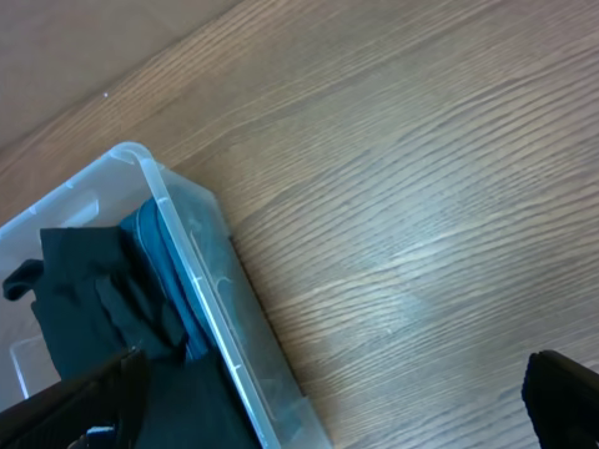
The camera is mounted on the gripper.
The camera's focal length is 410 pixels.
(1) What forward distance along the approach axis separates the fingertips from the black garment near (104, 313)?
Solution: About 25 cm along the axis.
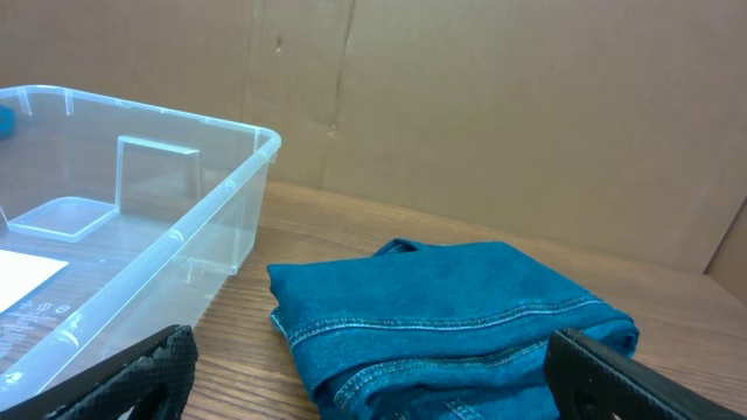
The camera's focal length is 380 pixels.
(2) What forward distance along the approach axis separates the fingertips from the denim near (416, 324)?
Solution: About 16 cm along the axis.
